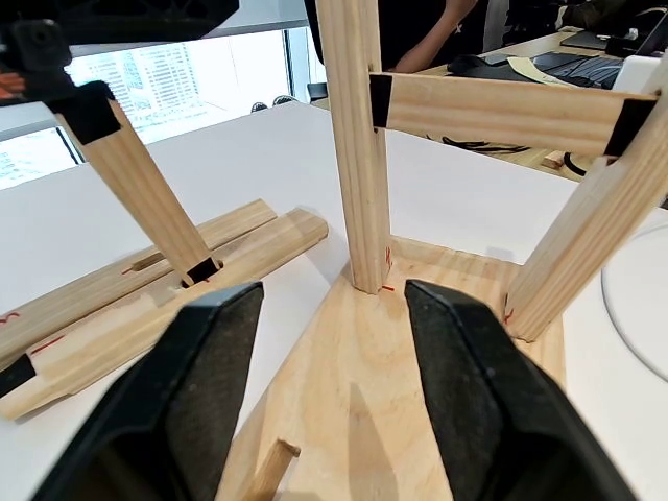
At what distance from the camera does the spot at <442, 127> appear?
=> 15.3 cm
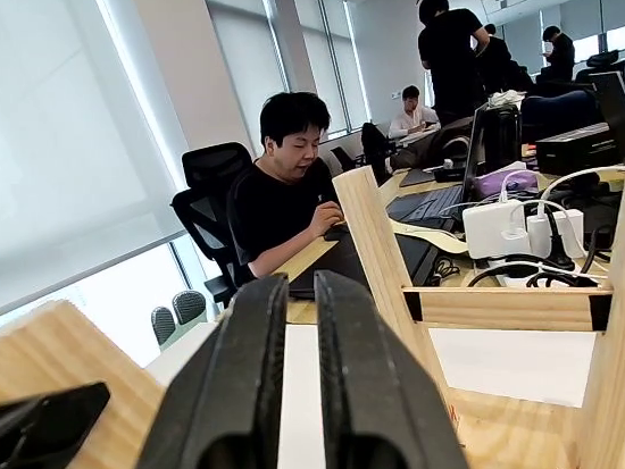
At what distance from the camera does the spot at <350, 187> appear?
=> 24.6 cm
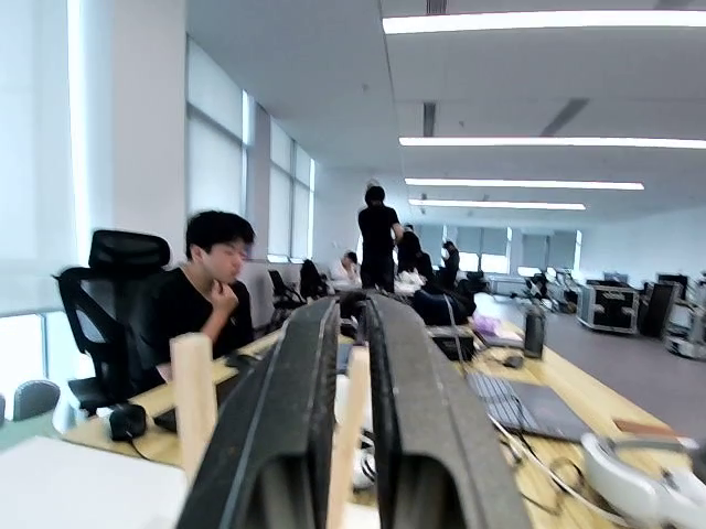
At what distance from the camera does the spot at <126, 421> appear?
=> 57.2 cm
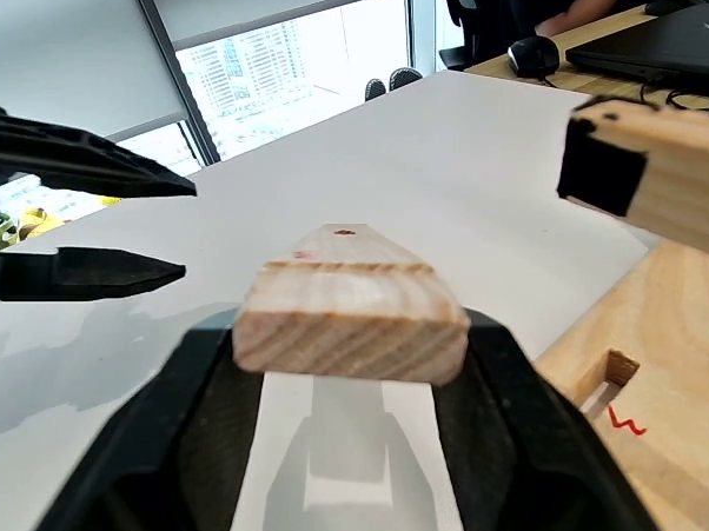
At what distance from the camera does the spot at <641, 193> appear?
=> 8.3 cm
